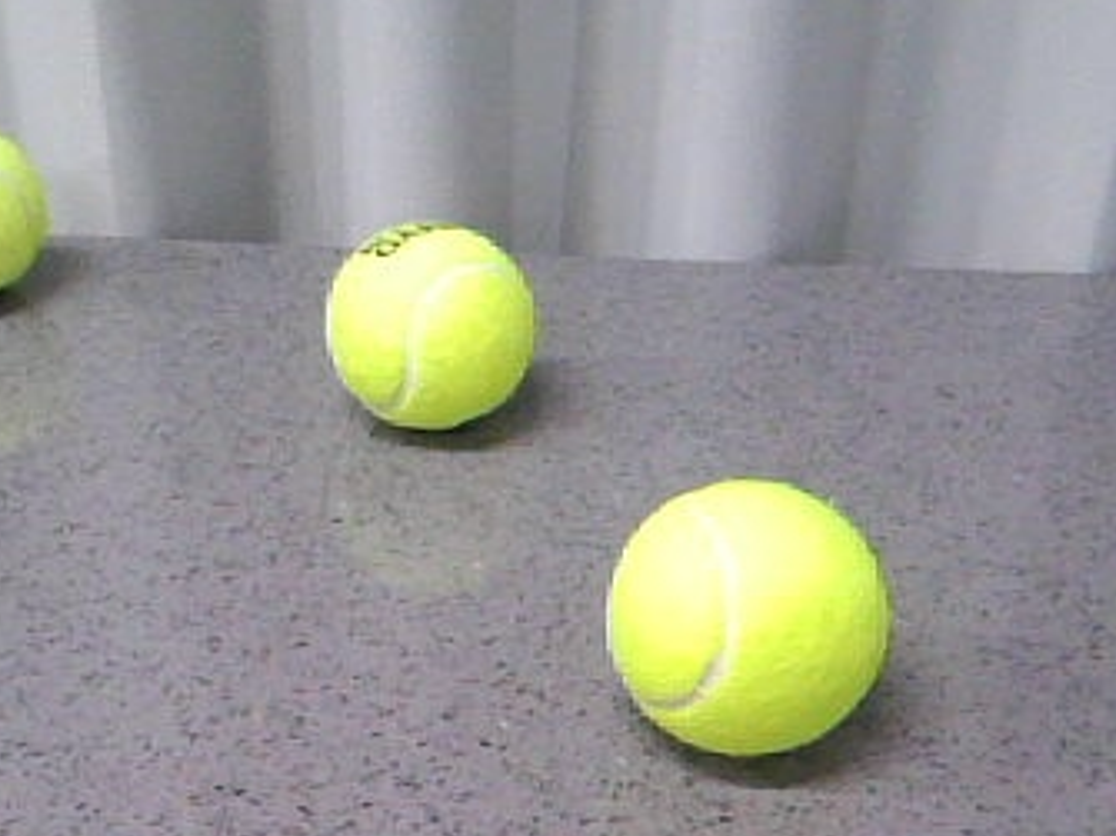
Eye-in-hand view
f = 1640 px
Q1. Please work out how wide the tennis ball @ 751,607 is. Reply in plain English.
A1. My estimate is 0.066 meters.

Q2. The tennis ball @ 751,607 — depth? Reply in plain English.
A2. I'd estimate 0.369 meters.

